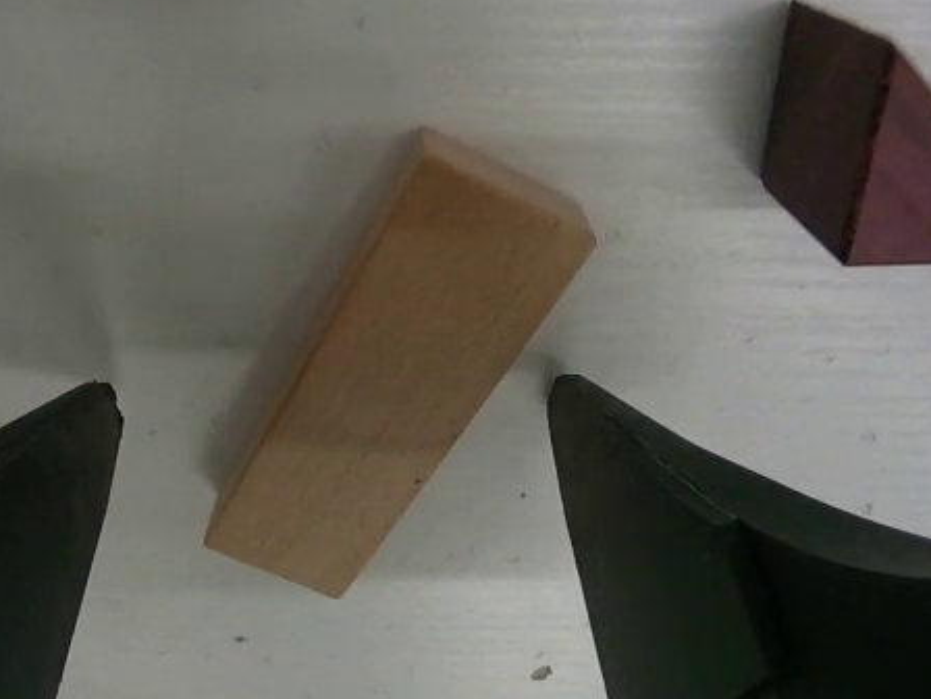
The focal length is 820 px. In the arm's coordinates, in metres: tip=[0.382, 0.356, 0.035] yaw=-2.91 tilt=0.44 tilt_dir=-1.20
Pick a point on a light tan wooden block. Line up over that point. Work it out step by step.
Light tan wooden block: pixel (400, 367)
Spot straight below the gripper: (332, 395)
Error right in the picture ≈ 0.012 m
Error up in the picture ≈ 0.013 m
Picture right, in the arm's axes = (cos(yaw), sin(yaw)) = (cos(-2.91), sin(-2.91)) = (-0.973, -0.230)
Picture up, in the arm's axes = (-sin(yaw), cos(yaw)) = (0.230, -0.973)
Move = error right × picture right + error up × picture up = 0.012 × (-0.973, -0.230) + 0.013 × (0.230, -0.973) = (-0.009, -0.015) m
New position = tip + move = (0.382, 0.356) + (-0.009, -0.015) = (0.373, 0.341) m
Distance to move = √((-0.009)² + (-0.015)²) = 0.017 m
Lined up already (within 0.02 m)? 0.017 < 0.02, so yes
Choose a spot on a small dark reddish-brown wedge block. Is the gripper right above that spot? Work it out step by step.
Small dark reddish-brown wedge block: pixel (878, 169)
Spot straight below the gripper: (332, 395)
Error right in the picture ≈ 0.071 m
Error up in the picture ≈ 0.051 m
Picture right, in the arm's axes = (cos(yaw), sin(yaw)) = (cos(-2.91), sin(-2.91)) = (-0.973, -0.230)
Picture up, in the arm's axes = (-sin(yaw), cos(yaw)) = (0.230, -0.973)
Move = error right × picture right + error up × picture up = 0.071 × (-0.973, -0.230) + 0.051 × (0.230, -0.973) = (-0.057, -0.066) m
New position = tip + move = (0.382, 0.356) + (-0.057, -0.066) = (0.325, 0.290) m
Distance to move = √((-0.057)² + (-0.066)²) = 0.087 m
Lined up (within 0.02 m)? 0.087 ≥ 0.02, so no
